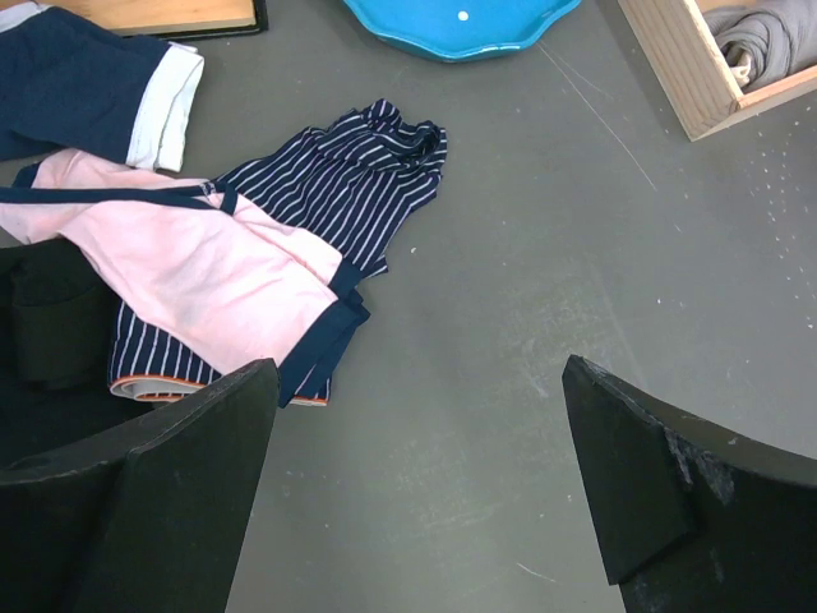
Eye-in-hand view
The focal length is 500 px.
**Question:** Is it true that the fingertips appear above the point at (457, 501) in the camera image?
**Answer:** Yes

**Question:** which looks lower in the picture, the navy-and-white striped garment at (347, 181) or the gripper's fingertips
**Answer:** The gripper's fingertips

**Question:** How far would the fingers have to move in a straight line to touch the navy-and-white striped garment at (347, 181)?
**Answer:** Approximately 18.6 cm

